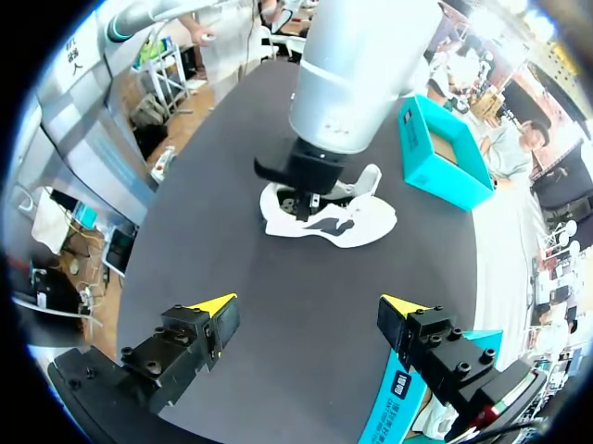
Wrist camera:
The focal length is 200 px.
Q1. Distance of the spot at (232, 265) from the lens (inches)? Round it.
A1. 14 in

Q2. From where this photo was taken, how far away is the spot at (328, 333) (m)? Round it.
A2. 0.35 m

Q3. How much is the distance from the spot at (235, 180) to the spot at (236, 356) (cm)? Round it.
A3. 39 cm

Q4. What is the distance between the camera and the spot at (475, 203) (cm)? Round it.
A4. 47 cm

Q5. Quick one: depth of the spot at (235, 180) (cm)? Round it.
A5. 43 cm

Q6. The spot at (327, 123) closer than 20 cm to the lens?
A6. Yes

